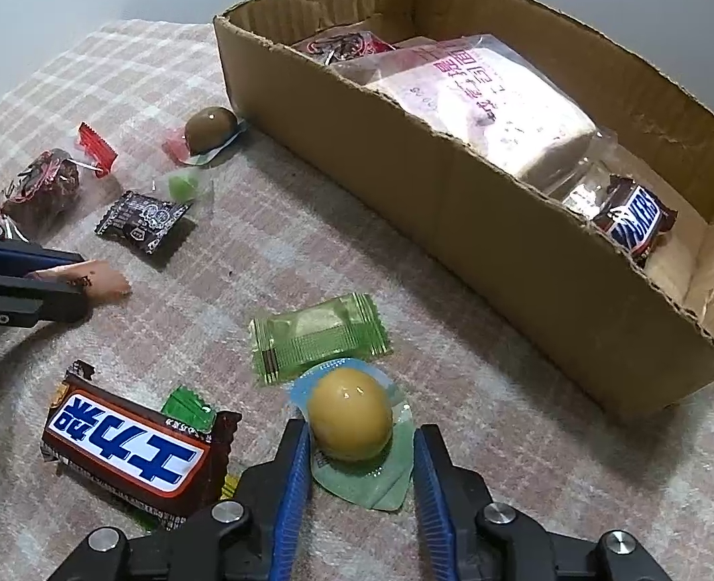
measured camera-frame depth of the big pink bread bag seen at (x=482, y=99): 155 millimetres.
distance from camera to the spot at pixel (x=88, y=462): 94 millimetres.
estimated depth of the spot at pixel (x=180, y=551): 59 millimetres.
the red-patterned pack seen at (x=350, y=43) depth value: 186 millimetres.
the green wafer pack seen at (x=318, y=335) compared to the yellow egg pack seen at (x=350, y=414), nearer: The yellow egg pack.
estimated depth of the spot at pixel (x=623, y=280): 89 millimetres.
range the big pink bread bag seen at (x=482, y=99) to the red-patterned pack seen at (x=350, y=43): 79 millimetres.
